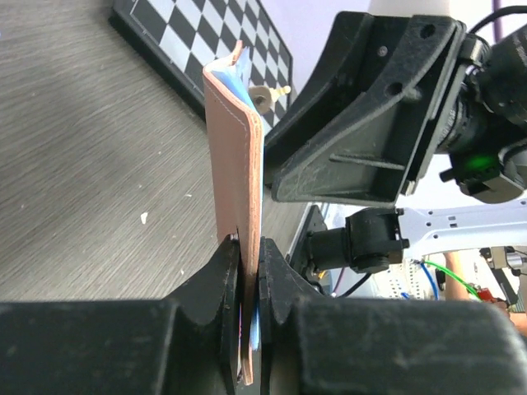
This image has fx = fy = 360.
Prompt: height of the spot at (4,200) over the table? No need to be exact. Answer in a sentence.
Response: The spot at (4,200) is 0 cm above the table.

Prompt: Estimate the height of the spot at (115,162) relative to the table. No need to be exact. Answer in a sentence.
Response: Measured up from the table, the spot at (115,162) is at 0 cm.

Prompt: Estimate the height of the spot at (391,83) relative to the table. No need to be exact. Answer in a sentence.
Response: Relative to the table, the height of the spot at (391,83) is 21 cm.

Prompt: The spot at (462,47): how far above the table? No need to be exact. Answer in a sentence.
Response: Measured up from the table, the spot at (462,47) is at 25 cm.

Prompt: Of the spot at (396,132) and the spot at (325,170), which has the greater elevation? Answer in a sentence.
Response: Of the spot at (396,132) and the spot at (325,170), the spot at (396,132) is higher.

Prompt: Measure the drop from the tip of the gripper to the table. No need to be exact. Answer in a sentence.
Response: The tool tip's height over the table is 15 cm.

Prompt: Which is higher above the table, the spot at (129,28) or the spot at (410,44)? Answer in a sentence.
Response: The one that's higher is the spot at (410,44).

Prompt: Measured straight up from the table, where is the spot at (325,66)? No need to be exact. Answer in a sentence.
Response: Relative to the table, the height of the spot at (325,66) is 18 cm.

